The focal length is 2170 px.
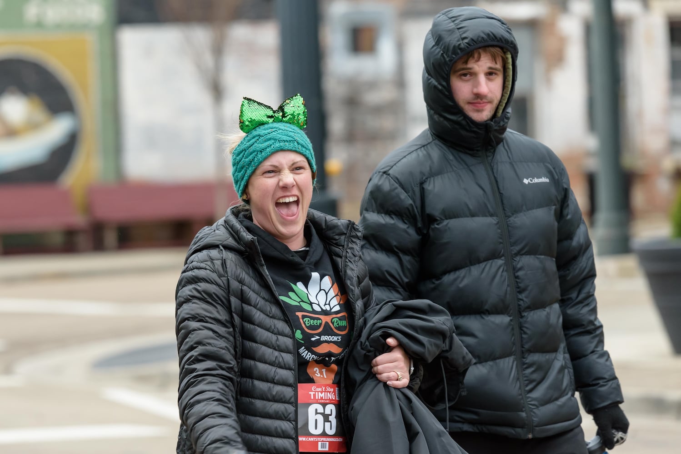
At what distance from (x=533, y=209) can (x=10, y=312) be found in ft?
81.3

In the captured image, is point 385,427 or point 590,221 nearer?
point 385,427

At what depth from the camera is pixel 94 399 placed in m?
19.0

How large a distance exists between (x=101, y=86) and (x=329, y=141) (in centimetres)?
511

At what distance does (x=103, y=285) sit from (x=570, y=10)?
1541 cm

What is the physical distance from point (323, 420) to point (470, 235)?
4.64 ft

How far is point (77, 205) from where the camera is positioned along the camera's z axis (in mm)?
46656

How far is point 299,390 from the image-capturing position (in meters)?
5.79

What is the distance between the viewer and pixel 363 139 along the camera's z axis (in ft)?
157

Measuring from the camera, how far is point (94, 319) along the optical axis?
95.7 ft

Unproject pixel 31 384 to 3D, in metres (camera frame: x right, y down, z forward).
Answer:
(-2.94, 1.50, 20.70)

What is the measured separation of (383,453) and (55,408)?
12.7 m

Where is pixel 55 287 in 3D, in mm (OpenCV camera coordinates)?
(-4910, 1045, 37437)

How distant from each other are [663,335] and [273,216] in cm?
1478

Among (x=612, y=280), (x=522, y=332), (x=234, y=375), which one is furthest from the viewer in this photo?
(x=612, y=280)

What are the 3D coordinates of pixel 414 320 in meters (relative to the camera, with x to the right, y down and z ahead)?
(0.21, 0.26, 6.05)

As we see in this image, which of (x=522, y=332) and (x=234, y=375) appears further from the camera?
(x=522, y=332)

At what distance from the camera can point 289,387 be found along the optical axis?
5.66m

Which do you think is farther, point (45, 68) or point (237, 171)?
point (45, 68)

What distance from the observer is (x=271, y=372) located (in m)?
5.64

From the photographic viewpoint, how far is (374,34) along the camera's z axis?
4800 cm

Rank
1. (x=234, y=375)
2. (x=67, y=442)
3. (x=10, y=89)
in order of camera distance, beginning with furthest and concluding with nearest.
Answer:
1. (x=10, y=89)
2. (x=67, y=442)
3. (x=234, y=375)

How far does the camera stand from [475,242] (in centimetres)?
710
